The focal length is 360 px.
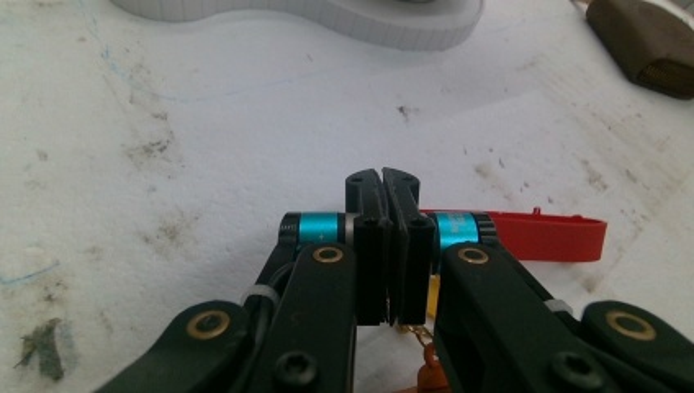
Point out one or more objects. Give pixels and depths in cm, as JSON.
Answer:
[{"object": "red strap", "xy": [544, 236], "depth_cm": 13.5}]

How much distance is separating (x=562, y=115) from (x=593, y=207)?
2.99 inches

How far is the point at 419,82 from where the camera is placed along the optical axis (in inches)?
8.15

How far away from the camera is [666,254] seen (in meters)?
0.180

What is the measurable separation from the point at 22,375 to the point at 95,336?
0.62 inches

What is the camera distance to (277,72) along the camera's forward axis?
7.00 inches

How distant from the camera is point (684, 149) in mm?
252

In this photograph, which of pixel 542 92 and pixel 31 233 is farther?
pixel 542 92

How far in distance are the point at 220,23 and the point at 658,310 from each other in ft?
0.828

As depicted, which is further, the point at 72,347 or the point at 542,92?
the point at 542,92

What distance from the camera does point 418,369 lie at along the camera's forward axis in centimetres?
11.4

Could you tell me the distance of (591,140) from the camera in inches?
8.82

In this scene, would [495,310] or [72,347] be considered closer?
[495,310]

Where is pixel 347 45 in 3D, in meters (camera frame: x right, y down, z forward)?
(0.001, -0.089, 0.208)

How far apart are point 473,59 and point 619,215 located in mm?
130

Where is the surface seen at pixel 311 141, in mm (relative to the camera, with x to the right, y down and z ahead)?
(-15, -24, 157)

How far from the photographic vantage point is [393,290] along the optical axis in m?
0.088

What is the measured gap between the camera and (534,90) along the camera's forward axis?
24.1 cm
